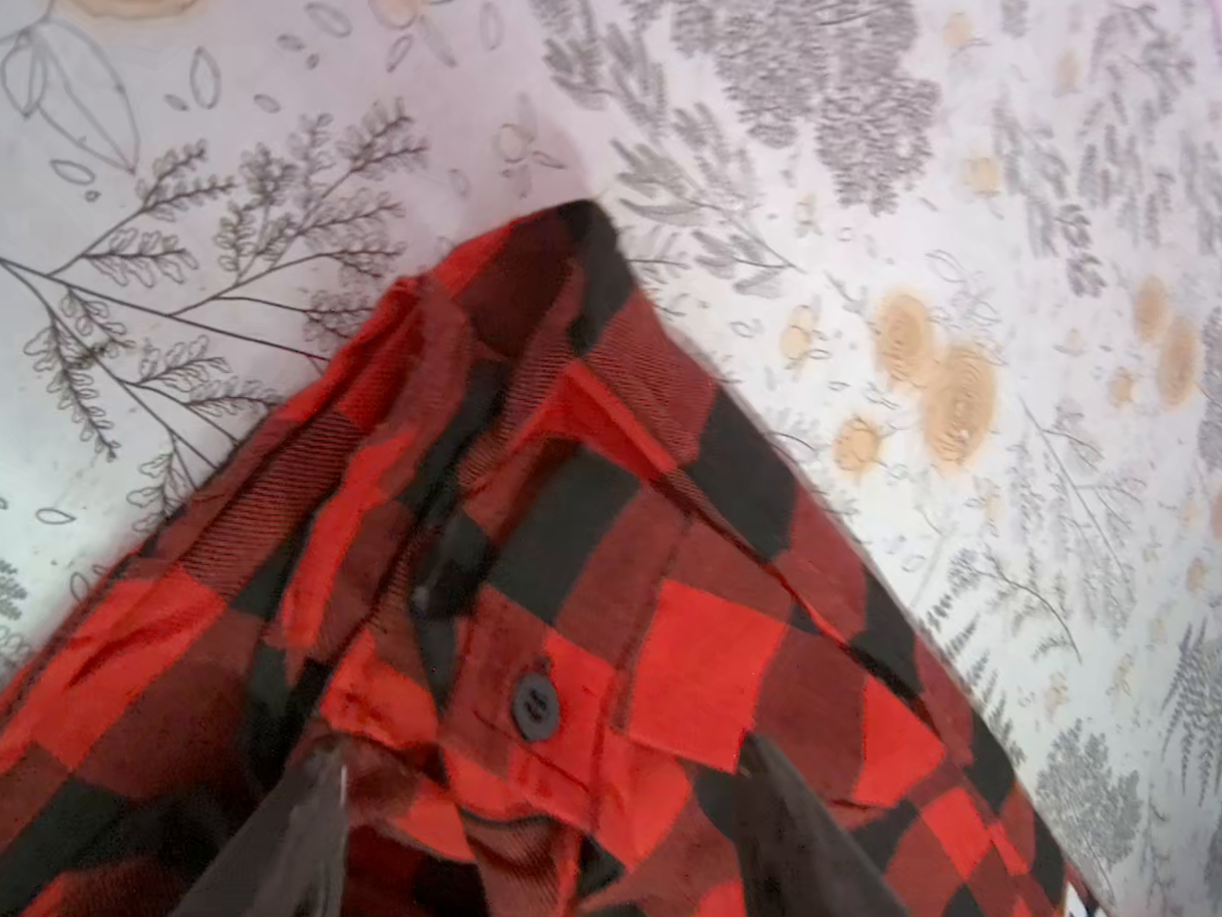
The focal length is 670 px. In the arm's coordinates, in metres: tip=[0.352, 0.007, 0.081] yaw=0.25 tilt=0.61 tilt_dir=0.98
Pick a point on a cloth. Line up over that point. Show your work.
Cloth: at (516, 504)
Going straight down, the gripper lands at: (431, 633)
Error right in the image: about 0.022 m
Error up in the image: about 0.021 m
Image right, in the arm's axes = (cos(yaw), sin(yaw)) = (cos(0.25), sin(0.25)) = (0.969, 0.247)
Image up, in the arm's axes = (-sin(yaw), cos(yaw)) = (-0.247, 0.969)
Move = error right * image right + error up * image up = 0.022 * (0.969, 0.247) + 0.021 * (-0.247, 0.969) = (0.016, 0.026) m
Target = tip + move = (0.352, 0.007) + (0.016, 0.026) = (0.368, 0.033) m
Distance to move = sqrt(0.016^2 + 0.026^2) = 0.031 m
Already lined up (within 0.02 m)? 0.031 >= 0.02, so no
